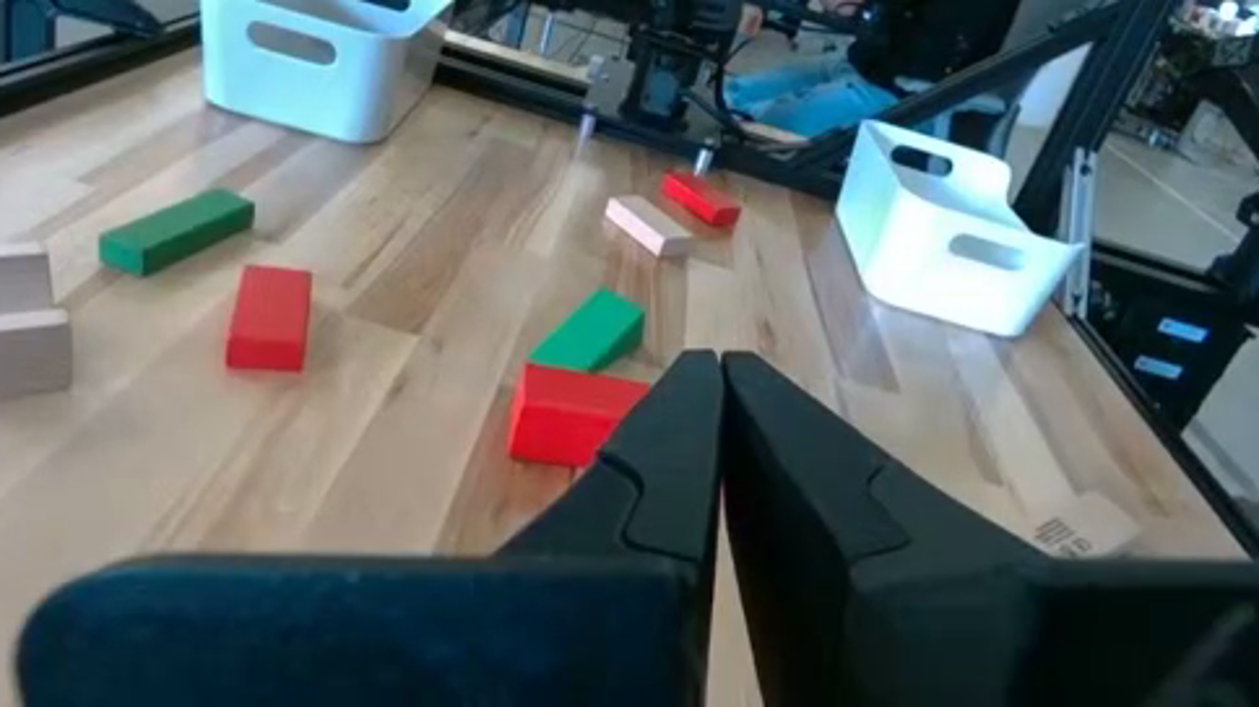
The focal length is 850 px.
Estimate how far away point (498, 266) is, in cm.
49.3
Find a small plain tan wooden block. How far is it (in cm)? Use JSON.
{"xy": [641, 222], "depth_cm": 57.8}
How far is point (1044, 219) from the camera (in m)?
0.760
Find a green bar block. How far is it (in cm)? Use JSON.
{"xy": [149, 243], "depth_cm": 39.2}
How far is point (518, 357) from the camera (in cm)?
42.0
